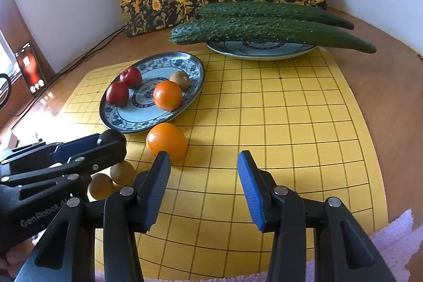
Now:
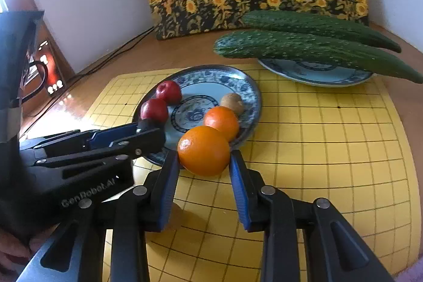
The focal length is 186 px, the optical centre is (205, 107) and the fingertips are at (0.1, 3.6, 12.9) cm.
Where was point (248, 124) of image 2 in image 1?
[191, 95]
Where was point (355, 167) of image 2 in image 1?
[294, 127]
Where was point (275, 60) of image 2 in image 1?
[223, 44]
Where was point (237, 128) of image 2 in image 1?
[181, 98]
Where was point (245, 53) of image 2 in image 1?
[193, 39]
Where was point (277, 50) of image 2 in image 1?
[220, 33]
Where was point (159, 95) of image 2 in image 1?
[123, 79]
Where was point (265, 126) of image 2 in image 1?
[208, 97]
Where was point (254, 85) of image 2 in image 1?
[199, 64]
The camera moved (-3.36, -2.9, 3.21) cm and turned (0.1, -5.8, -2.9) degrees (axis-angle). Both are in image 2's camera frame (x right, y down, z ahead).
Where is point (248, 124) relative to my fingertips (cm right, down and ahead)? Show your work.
Match in image 1: (191, 95)
Lens distortion: small
Corrected for the turn = (191, 95) rotated by (-0.1, 5.8, 2.9) degrees = (210, 95)
Disparity in x = 210 − 248 = -38 px
Pixels from centre = 210 − 205 = 5 px
Depth = (focal length × move right − pixels from centre × move ahead) ÷ disparity = (186 × (-3.36) − 5 × 3.21) ÷ (-38) = (-624.96 − 16.05) ÷ (-38) = -641.01 ÷ (-38) = 16.9 cm
Right of the camera = (x − centre x) × depth ÷ focal length = (248 − 205) × 16.9 ÷ 186 = 3.9 cm
Down from the camera = (y − centre y) × depth ÷ focal length = (124 − 107) × 16.9 ÷ 186 = 1.5 cm
From the fingertips = (right, down, depth) − fingertips = (3.9, 1.5, 16.9) − (0.1, 3.6, 12.9) = (3.8, -2.1, 4.0) cm
Is that point where the fingertips would close? no
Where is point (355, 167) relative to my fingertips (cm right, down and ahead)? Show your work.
Match in image 1: (294, 127)
Lens distortion: too large to triangulate
Depth ≈ 11.6 cm
Right of the camera ≈ 13.1 cm
Down from the camera ≈ 5.3 cm
From the fingertips = (right, down, depth) − fingertips = (13.1, 5.3, 11.6) − (0.1, 3.6, 12.9) = (13.0, 1.7, -1.3) cm
Is that point where the fingertips would close? no
